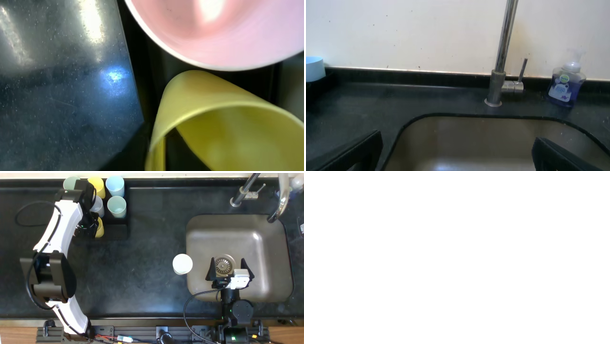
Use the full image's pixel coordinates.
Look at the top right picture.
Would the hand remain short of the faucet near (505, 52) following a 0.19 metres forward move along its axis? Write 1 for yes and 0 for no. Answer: 1
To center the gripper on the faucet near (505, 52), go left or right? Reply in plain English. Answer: It's right for the faucet near (505, 52).
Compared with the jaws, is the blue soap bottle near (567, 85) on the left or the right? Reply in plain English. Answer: I'm going with right.
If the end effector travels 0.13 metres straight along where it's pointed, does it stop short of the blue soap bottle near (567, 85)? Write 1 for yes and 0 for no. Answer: 1
